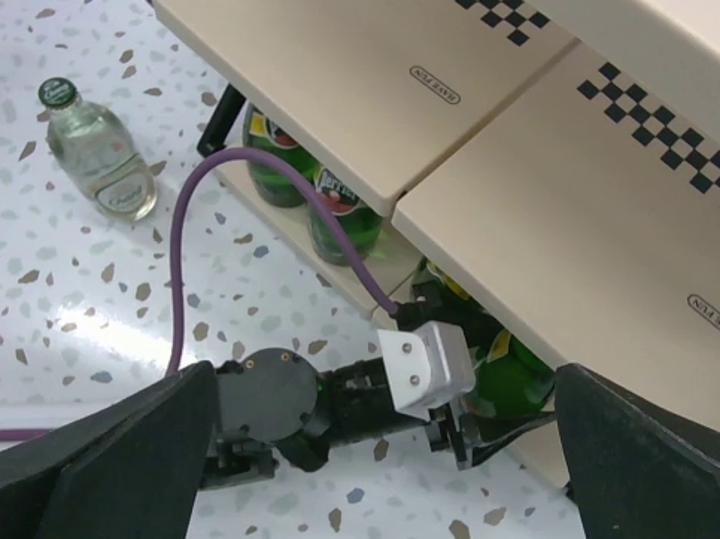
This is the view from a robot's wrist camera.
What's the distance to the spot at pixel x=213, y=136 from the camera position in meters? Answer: 0.615
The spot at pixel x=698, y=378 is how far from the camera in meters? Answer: 0.320
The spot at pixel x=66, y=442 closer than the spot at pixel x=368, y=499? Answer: yes
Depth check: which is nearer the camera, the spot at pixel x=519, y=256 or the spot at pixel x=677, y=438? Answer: spot at pixel x=677, y=438
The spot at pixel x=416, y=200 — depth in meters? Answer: 0.359
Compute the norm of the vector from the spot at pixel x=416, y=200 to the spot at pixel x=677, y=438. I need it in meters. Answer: 0.280
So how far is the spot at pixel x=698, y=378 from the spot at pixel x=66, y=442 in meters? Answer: 0.331
